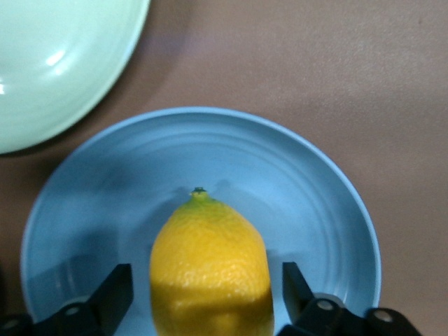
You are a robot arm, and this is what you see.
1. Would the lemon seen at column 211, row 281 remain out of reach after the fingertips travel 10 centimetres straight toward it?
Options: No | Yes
No
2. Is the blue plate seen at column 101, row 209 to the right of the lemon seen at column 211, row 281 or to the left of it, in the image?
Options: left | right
left
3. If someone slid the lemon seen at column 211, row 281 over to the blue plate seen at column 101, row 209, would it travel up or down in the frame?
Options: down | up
up
